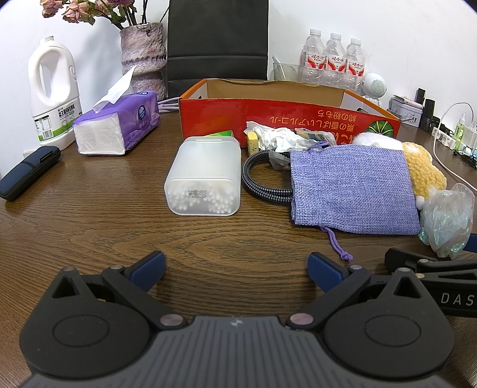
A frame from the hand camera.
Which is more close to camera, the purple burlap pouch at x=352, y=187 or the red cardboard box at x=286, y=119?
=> The purple burlap pouch
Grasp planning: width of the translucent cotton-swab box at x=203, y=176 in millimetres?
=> 62 millimetres
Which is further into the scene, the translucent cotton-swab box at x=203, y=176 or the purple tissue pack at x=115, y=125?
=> The purple tissue pack
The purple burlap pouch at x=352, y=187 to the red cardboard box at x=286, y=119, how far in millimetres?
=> 133 millimetres
